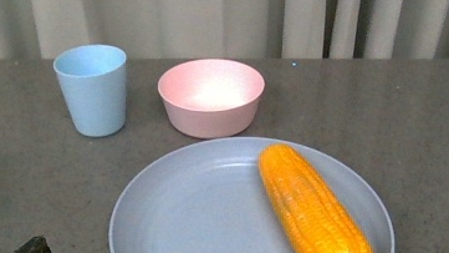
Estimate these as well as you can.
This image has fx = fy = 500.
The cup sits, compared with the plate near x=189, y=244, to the left in the photo.
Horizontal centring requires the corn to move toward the left.
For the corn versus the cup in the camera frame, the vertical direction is down.
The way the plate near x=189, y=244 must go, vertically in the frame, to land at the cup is up.
